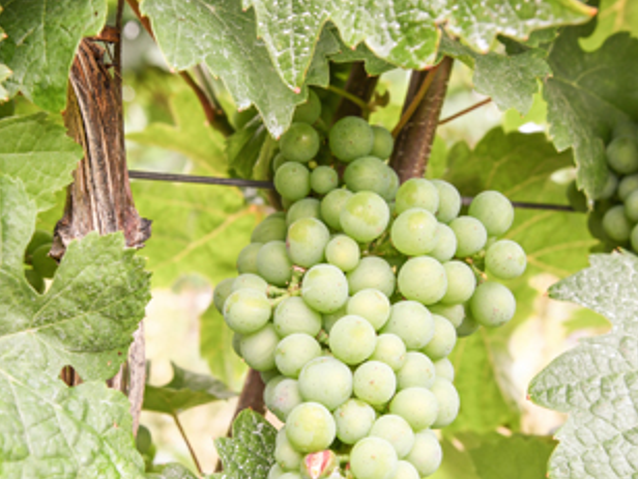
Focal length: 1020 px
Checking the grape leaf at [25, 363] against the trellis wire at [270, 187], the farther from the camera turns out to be the trellis wire.
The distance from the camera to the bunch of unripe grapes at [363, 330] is 28.2 cm.
